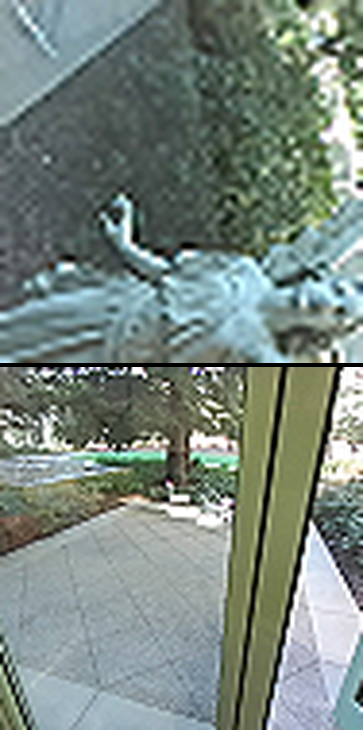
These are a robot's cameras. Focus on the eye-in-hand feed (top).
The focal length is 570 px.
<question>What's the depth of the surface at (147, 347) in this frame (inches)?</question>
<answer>36.0 inches from the camera.</answer>
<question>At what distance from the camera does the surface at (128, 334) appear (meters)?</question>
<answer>Around 0.927 meters.</answer>
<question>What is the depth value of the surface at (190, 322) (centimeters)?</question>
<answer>Roughly 88.8 centimeters.</answer>
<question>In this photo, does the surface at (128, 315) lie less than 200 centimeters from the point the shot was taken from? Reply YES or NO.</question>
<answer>YES</answer>
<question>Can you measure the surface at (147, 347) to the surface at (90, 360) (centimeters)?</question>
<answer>Around 10.0 centimeters, point to point.</answer>
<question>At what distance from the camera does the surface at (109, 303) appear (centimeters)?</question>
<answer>It's 93.8 centimeters away.</answer>
